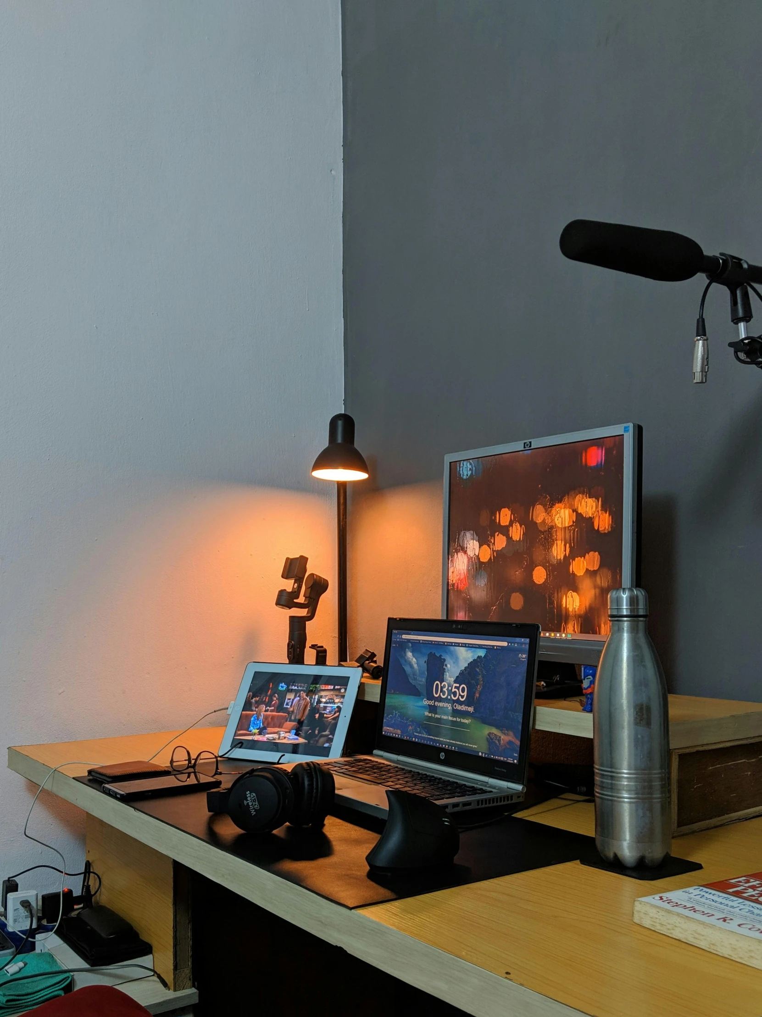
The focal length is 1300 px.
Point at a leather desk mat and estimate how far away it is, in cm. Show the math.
Pixel: (352, 842)
Endpoints: (80, 777), (584, 854)
Size in pixels = √((584 - 80)² + (854 - 777)²) = 510 px
Physical size ≈ 53.0 cm
Depth = focal length × physical size / size in pixels = 1300 × 53.0 / 510 = 135.1 cm
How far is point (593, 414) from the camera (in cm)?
186.6
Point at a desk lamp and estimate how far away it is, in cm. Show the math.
Pixel: (341, 472)
Endpoints: (341, 413), (341, 661)
Size in pixels = 661 - 413 = 248 px
Physical size ≈ 42.1 cm
Depth = focal length × physical size / size in pixels = 1300 × 42.1 / 248 = 220.7 cm
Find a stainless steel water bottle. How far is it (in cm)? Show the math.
Pixel: (632, 739)
Endpoints: (628, 589), (634, 865)
Size in pixels = √((634 - 628)² + (865 - 589)²) = 276 px
Physical size ≈ 27.1 cm
Depth = focal length × physical size / size in pixels = 1300 × 27.1 / 276 = 127.6 cm
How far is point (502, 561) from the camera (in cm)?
180.6
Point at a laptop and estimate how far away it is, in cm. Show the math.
Pixel: (449, 716)
Endpoints: (380, 816), (514, 625)
Size in pixels = √((514 - 380)² + (816 - 625)²) = 233 px
Physical size ≈ 28.5 cm
Depth = focal length × physical size / size in pixels = 1300 × 28.5 / 233 = 159.0 cm
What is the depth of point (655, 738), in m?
1.266
